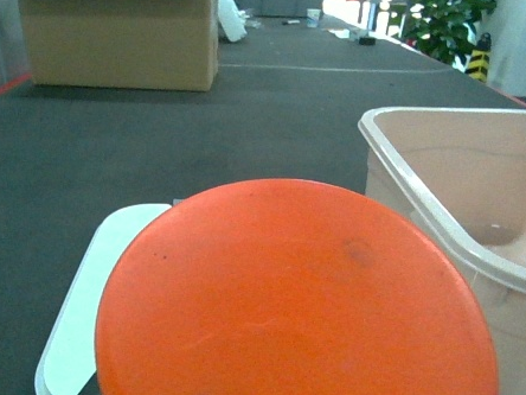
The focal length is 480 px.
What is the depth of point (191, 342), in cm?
6.1
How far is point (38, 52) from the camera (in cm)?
118.3
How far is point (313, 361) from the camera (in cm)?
6.0
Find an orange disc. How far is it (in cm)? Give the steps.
Location: (297, 348)
Edge pixels: (96, 349), (494, 349)
Size in the image = 494 - 96 = 398 px
Actual size ~ 5.3 cm
Depth = focal length * actual size / size in the image = 480 * 5.3 / 398 = 6.4 cm
